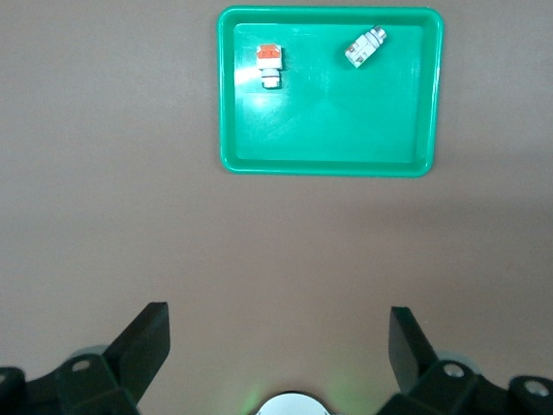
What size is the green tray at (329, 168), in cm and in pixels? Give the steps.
True size ~ 33.9 cm
Edge pixels: (217, 91), (438, 92)
Size in pixels = sqrt((438 - 217)**2 + (92 - 91)**2) = 221 px
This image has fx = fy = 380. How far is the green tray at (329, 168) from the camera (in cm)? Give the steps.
Depth = focal length * true size / size in pixels = 380 * 33.9 / 221 = 58.3 cm
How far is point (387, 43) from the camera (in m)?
0.578
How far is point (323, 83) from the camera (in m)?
0.594
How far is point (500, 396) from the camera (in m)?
0.102
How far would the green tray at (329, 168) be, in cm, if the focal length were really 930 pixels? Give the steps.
Depth = focal length * true size / size in pixels = 930 * 33.9 / 221 = 142.7 cm
